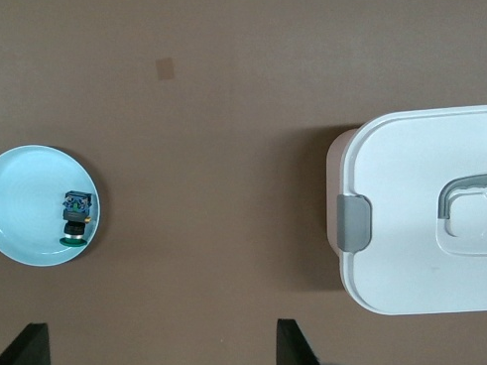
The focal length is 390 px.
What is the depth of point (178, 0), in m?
0.528
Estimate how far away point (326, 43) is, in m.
0.535
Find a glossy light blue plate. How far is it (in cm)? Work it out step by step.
Location: (24, 184)
Opposite edges: (11, 258), (64, 152)
Size in pixels = sqrt((64 - 11)^2 + (258 - 152)^2) = 119 px
True size: about 18.1 cm
Depth = focal length * true size / size in pixels = 390 * 18.1 / 119 = 59.3 cm
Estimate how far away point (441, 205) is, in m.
0.417
